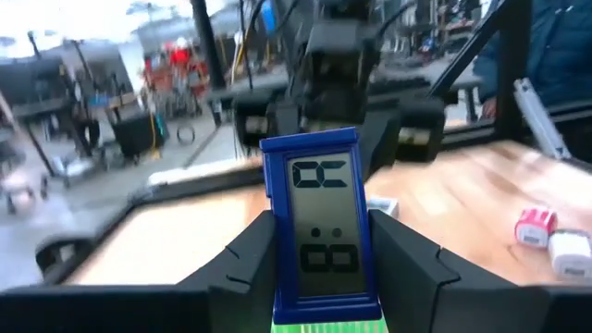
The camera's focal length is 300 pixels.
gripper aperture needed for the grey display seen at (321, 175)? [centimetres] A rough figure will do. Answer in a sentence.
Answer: The physical width of the grey display seen at (321, 175) comes out to 2 cm.
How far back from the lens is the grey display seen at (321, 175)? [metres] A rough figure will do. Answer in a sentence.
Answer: The grey display seen at (321, 175) is at a depth of 0.09 m.
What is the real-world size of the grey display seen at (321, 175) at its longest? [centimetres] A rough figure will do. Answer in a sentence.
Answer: The longest visible dimension of the grey display seen at (321, 175) is 4 cm.
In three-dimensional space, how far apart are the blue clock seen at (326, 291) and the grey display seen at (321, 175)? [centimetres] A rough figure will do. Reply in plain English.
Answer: Straight-line distance, the blue clock seen at (326, 291) to the grey display seen at (321, 175): 4 cm.
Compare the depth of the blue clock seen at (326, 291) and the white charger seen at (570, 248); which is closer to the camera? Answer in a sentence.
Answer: Between the blue clock seen at (326, 291) and the white charger seen at (570, 248), the one more in the foreground is the blue clock.
